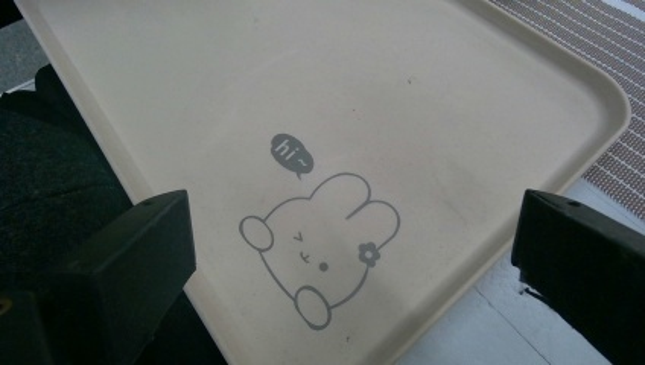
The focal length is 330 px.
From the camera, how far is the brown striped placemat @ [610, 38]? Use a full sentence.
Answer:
From the look of it, the brown striped placemat @ [610, 38] is 23.6 centimeters from the camera.
